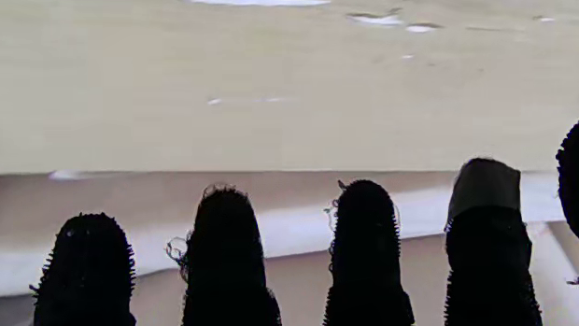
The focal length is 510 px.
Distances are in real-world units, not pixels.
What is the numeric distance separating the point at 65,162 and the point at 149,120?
0.167 m

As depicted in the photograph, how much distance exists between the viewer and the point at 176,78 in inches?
13.24

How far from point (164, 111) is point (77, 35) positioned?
4.69 inches

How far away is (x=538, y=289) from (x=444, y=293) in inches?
4.51

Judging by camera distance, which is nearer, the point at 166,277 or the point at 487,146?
the point at 487,146

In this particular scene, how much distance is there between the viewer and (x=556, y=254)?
58.3 cm

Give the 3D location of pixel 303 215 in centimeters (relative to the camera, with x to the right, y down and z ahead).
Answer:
(2.0, 6.0, 60.7)

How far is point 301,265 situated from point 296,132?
8.93 inches

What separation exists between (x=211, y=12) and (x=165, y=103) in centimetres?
13.6

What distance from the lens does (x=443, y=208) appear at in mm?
598

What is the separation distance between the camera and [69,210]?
626 mm

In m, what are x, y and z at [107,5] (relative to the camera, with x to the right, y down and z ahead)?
(-0.085, -0.076, 0.252)

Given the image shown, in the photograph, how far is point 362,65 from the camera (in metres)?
0.314

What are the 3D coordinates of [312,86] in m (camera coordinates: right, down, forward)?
(0.017, -0.052, 0.346)

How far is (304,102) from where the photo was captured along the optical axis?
0.378 m

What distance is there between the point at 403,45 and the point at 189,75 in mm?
136

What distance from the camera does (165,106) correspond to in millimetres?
387

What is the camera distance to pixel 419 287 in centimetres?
57.0

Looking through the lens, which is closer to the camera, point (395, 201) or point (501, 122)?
point (501, 122)

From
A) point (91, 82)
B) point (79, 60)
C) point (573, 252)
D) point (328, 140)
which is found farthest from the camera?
point (573, 252)

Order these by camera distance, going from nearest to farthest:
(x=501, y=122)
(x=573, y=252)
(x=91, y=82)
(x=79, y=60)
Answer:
(x=79, y=60) → (x=91, y=82) → (x=501, y=122) → (x=573, y=252)

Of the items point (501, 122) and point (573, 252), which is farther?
point (573, 252)

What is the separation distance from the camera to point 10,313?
0.596m
